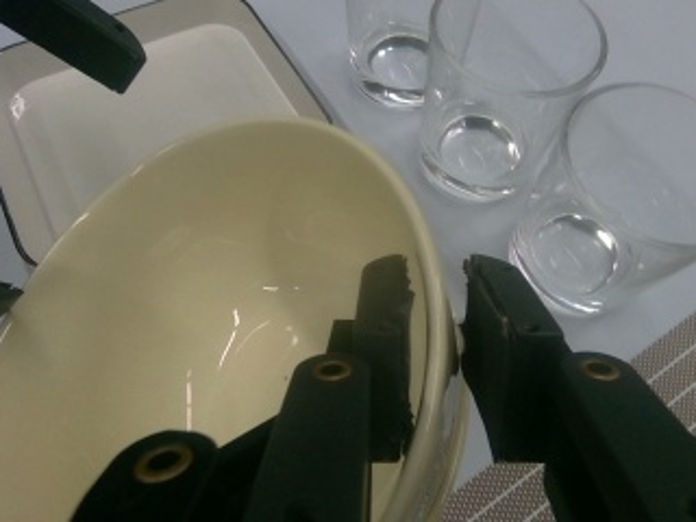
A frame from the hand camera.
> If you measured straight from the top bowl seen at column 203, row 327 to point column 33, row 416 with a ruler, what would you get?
5.1 centimetres
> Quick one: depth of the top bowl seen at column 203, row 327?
15.5 centimetres
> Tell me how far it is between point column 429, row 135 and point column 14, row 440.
19.1 centimetres
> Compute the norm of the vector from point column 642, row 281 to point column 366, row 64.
19.1 centimetres
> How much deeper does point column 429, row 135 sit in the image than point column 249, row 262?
7.7 centimetres
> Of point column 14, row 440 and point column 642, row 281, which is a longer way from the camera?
point column 642, row 281
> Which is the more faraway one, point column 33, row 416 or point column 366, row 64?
point column 366, row 64
